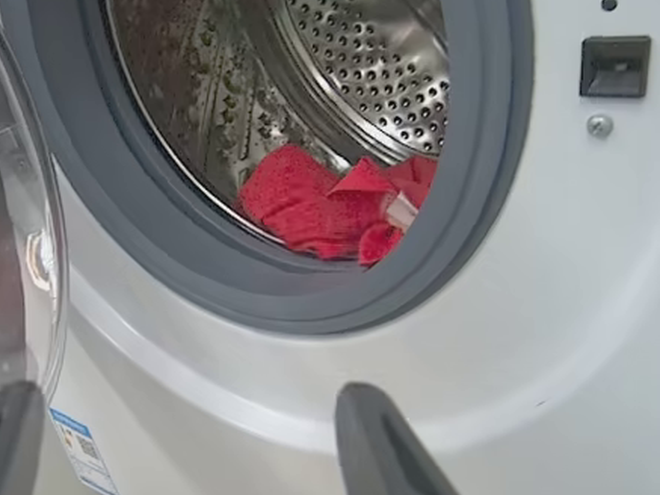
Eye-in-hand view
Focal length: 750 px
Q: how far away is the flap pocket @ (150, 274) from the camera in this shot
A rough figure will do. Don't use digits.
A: No flap pocket in this image.
Q: Give the pixel coordinates of the steel drum.
A: (364, 44)
Q: How distant is pixel (210, 325) from pixel (277, 29)? A rough figure will do. Don't use digits.
A: Thirty-one centimetres.
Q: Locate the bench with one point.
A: Bench not found.
